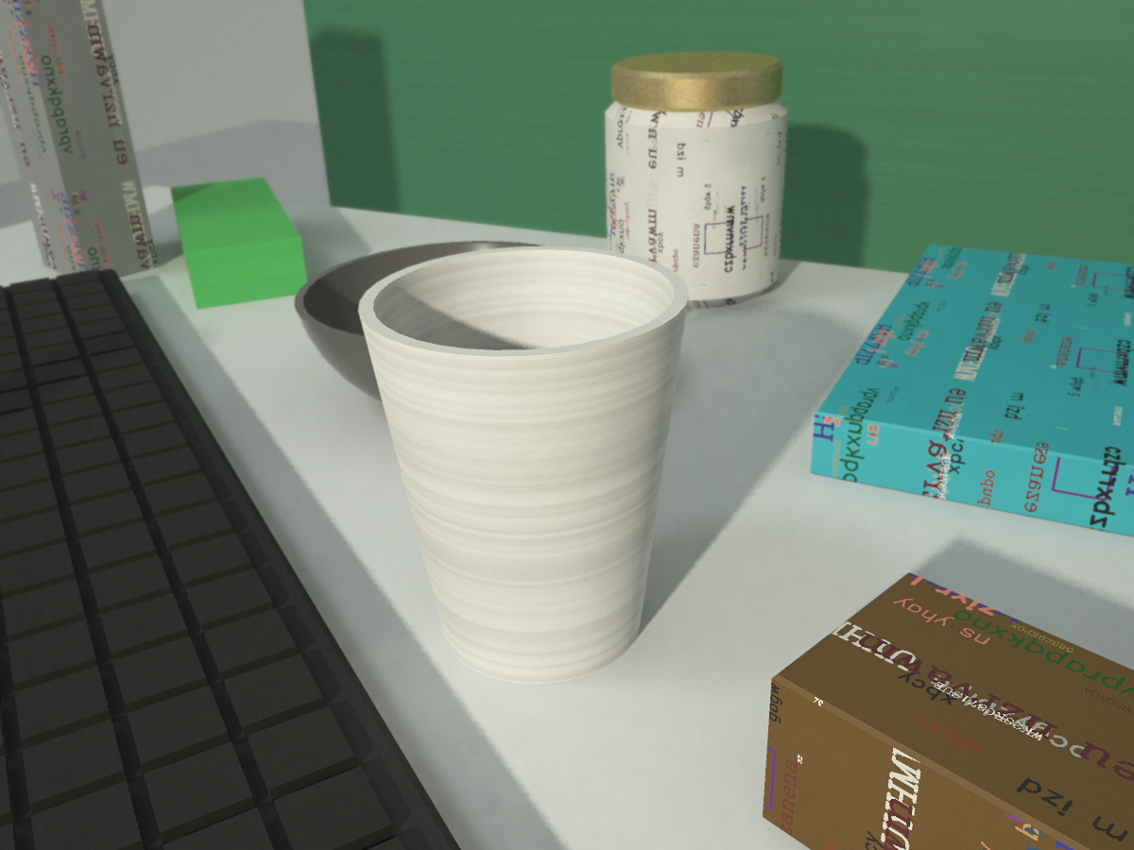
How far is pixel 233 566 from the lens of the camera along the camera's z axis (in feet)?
0.83

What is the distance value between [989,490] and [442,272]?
0.17 m

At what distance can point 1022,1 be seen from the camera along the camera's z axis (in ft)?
1.90

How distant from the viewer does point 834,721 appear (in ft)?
0.58

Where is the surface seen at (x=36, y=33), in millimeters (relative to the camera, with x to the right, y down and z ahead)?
(-234, -173, 462)

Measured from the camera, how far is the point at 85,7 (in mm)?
474

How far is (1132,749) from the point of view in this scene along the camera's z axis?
0.17m

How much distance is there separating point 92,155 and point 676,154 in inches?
10.97

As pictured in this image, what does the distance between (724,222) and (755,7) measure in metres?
0.28

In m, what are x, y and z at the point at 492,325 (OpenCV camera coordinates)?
(-0.018, -0.024, 0.254)

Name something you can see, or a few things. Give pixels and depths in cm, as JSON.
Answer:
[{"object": "block", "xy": [237, 243], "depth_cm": 47.1}, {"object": "jar", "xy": [698, 169], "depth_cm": 42.0}]

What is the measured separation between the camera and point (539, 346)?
0.26 m

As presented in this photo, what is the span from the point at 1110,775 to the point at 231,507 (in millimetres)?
217

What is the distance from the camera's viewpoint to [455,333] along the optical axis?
24.9 centimetres

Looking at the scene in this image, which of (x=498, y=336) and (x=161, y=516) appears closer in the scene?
(x=498, y=336)

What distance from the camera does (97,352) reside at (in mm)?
384

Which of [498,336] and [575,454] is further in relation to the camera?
[498,336]

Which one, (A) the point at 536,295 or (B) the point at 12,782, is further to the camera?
(A) the point at 536,295
